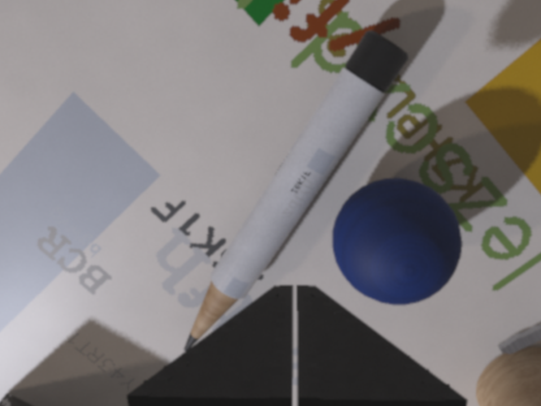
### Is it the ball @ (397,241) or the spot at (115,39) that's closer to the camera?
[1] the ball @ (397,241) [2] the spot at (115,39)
1

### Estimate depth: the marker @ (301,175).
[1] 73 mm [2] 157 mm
2

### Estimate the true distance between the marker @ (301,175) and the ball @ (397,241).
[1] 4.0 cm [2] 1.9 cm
1

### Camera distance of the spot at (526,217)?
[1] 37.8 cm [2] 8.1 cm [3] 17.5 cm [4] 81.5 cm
3

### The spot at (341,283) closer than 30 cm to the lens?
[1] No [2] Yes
2

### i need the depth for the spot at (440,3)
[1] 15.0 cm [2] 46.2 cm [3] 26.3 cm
1

